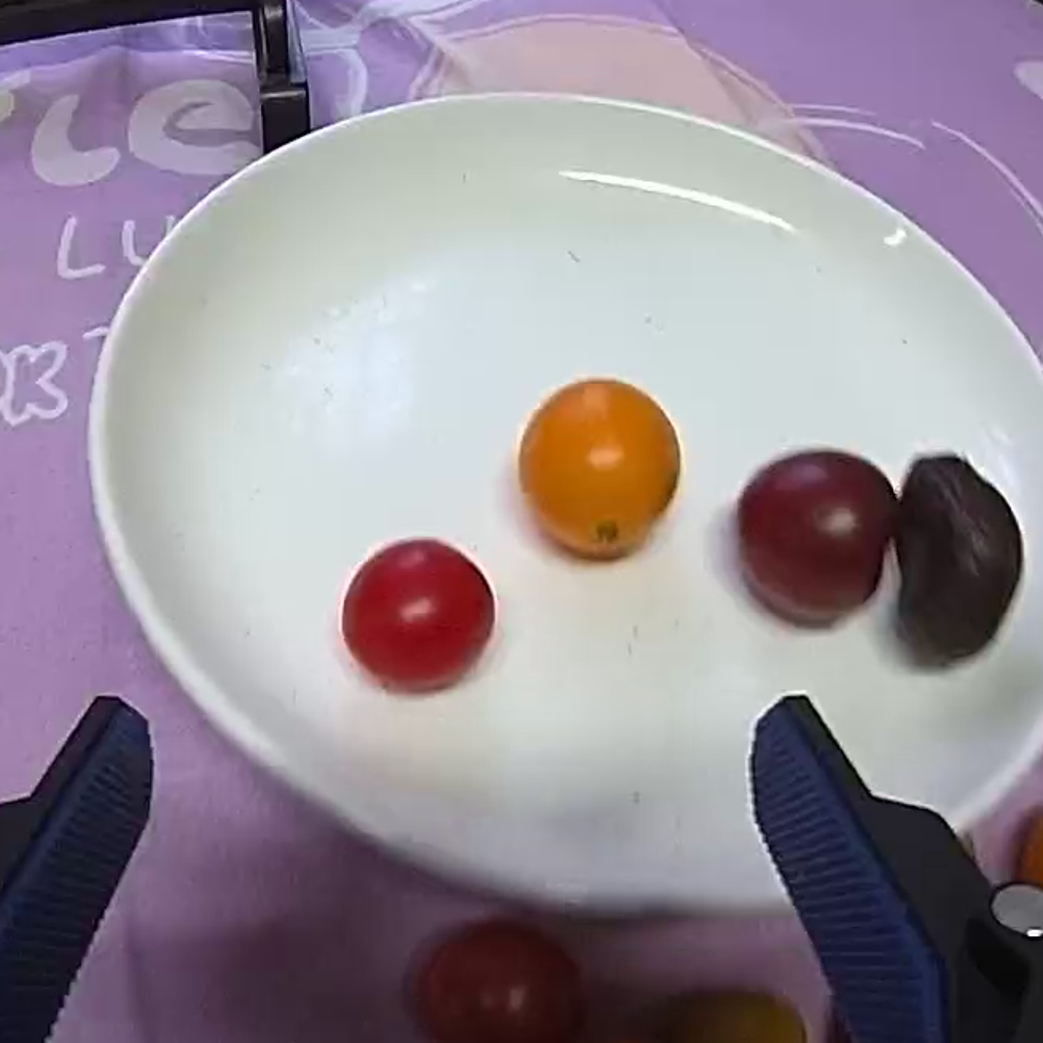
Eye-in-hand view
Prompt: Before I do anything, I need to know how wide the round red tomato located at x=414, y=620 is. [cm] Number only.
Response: 3.0

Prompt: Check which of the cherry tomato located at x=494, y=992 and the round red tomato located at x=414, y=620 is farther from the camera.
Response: round red tomato

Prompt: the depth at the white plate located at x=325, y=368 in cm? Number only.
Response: 26.1

